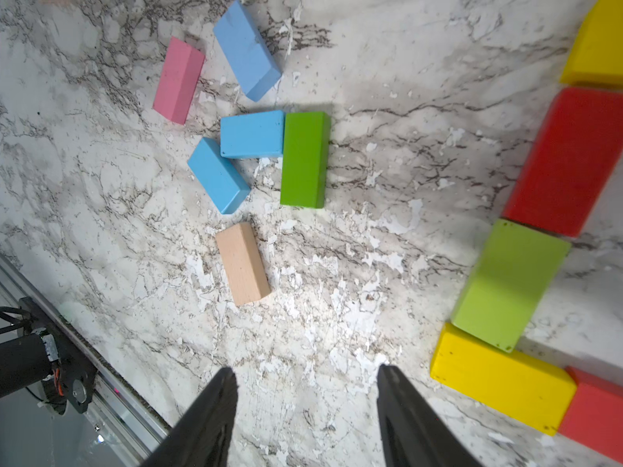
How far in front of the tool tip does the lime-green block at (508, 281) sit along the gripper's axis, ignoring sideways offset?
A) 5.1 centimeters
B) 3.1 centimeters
A)

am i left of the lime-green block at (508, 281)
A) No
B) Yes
B)

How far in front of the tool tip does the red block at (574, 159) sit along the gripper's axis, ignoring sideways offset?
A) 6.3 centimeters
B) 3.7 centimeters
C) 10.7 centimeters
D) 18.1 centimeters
A)

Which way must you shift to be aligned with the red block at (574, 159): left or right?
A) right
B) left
A)

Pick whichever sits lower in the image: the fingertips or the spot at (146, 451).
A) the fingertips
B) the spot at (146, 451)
B)

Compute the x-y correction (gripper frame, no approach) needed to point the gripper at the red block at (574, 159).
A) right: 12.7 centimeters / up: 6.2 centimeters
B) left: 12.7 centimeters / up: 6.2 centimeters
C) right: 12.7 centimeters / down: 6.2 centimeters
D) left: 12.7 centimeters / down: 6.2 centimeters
A)

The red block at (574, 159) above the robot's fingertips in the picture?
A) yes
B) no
A)

